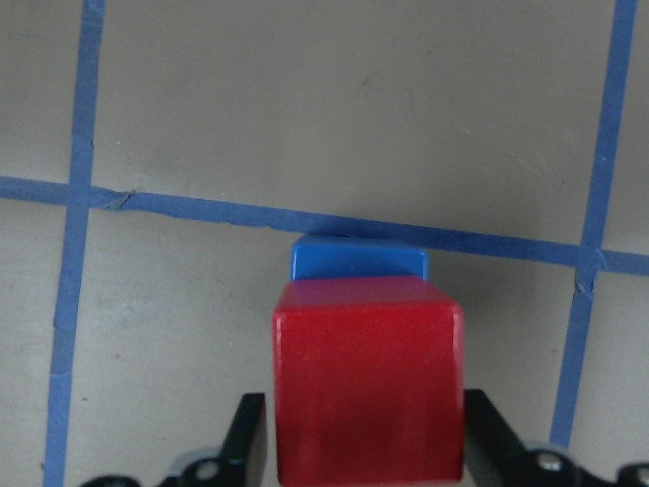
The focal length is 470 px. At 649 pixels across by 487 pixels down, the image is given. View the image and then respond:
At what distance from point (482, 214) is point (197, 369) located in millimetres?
152

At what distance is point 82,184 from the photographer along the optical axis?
0.215m

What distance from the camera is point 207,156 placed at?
215 mm

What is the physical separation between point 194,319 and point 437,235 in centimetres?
12.0

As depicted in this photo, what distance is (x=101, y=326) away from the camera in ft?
0.720

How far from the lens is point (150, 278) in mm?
218

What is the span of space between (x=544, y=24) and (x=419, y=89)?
6.4 cm

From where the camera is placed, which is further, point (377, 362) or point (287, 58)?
point (287, 58)

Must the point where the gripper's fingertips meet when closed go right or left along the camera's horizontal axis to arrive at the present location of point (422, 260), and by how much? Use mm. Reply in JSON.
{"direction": "right", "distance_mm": 23}

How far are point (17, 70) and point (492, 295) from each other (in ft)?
0.788

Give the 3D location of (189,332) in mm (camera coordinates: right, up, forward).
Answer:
(-64, -41, 220)

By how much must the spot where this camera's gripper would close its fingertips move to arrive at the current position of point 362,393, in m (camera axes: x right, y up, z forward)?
(-0.002, 0.018, -0.034)

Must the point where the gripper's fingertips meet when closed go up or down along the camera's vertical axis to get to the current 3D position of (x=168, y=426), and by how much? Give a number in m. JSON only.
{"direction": "down", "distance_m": 0.029}

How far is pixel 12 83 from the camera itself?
21.2 cm

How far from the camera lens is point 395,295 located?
13.8 cm

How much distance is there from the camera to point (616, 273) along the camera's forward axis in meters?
0.222

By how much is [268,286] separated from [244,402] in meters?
0.080

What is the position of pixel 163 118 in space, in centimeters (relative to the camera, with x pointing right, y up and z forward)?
(-7.4, 5.7, 21.4)

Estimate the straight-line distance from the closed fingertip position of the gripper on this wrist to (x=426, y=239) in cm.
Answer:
9.0

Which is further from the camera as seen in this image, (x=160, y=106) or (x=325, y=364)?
(x=160, y=106)

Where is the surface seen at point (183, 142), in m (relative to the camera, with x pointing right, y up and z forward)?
(-0.065, 0.046, 0.214)

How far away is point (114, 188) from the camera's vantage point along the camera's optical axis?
215mm

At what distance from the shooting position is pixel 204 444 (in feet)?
0.735

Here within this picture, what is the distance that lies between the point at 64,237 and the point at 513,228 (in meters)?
0.208

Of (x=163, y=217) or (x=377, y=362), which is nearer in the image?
(x=377, y=362)
